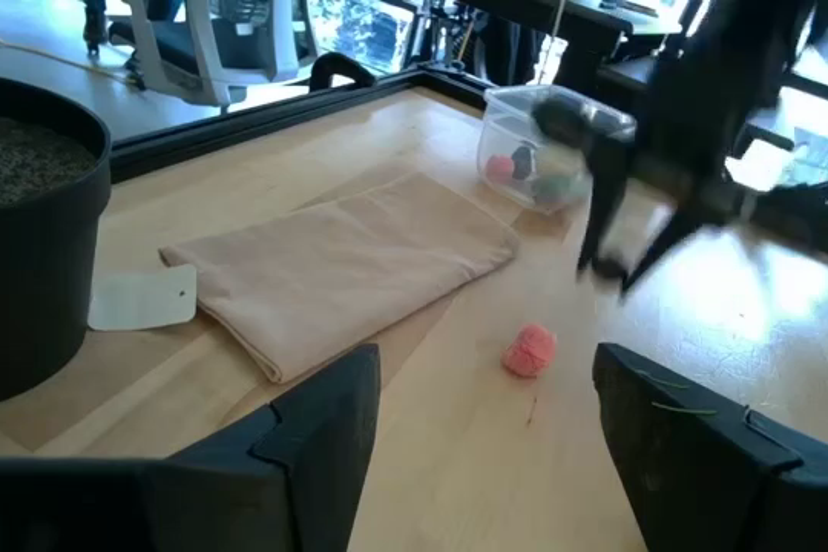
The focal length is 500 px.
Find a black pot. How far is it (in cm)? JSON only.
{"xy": [5, 230], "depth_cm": 15.4}
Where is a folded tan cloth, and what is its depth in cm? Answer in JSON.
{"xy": [351, 261], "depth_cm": 32.3}
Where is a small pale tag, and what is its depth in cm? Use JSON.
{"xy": [143, 299], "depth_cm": 24.8}
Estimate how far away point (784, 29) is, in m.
0.25
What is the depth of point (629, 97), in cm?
91.2
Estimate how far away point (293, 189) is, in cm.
40.1
